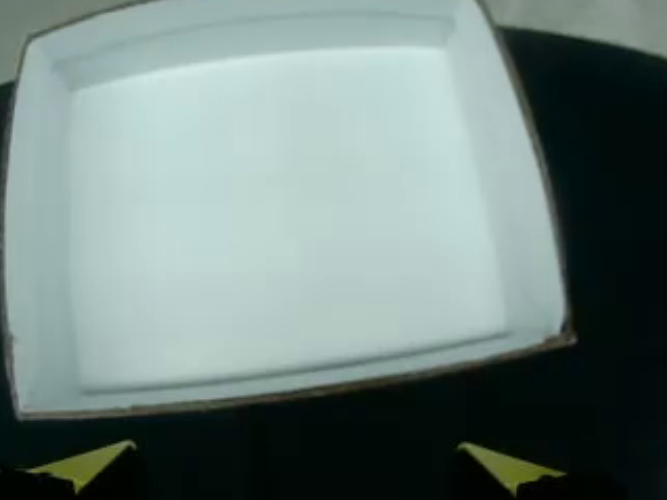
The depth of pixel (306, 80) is 38 cm.
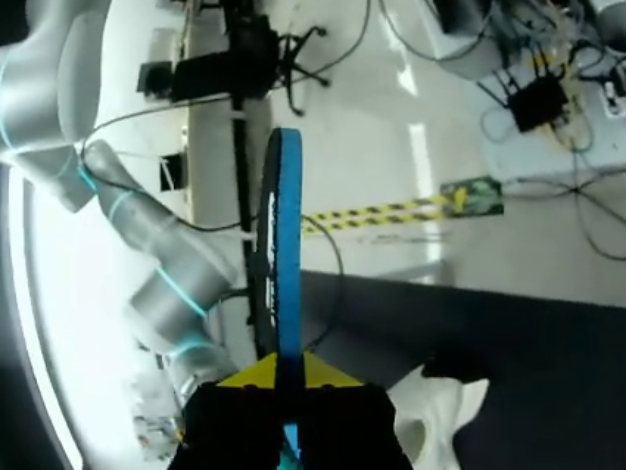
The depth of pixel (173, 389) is 248 cm.
